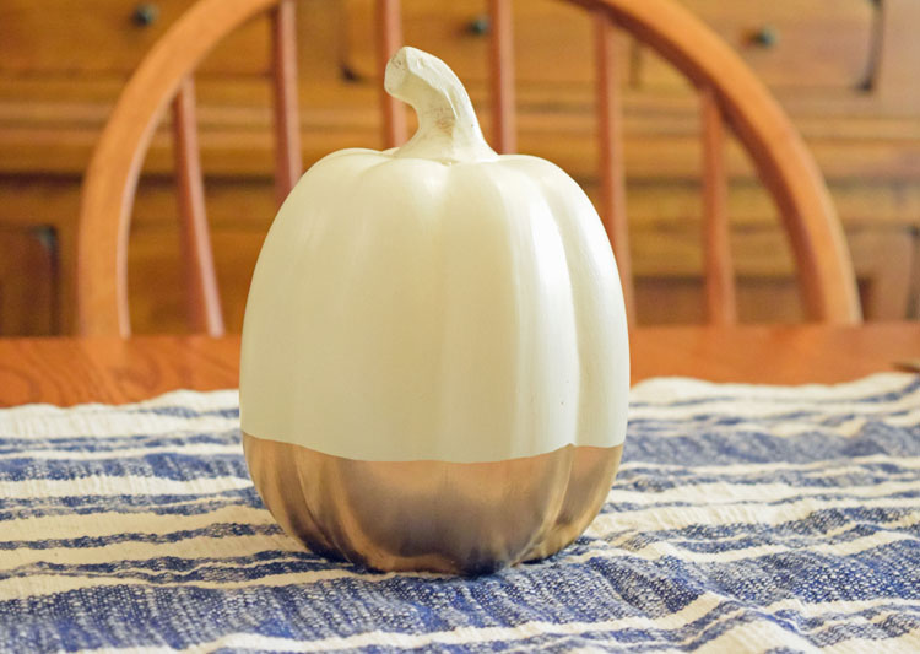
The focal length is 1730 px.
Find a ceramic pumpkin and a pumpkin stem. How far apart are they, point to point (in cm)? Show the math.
Ceramic pumpkin: at (436, 350), depth ≈ 64.2 cm
Pumpkin stem: at (436, 109), depth ≈ 68.4 cm
Gap across the image ≈ 9.4 cm
Depth gap = 68.4 − 64.2 = 4.2 cm
Distance = √(gap across the image² + depth gap²) = √(9.4² + 4.2²) = 10.3 cm
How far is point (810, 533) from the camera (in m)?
0.753
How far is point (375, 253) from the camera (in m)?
0.646
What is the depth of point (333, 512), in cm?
66.1
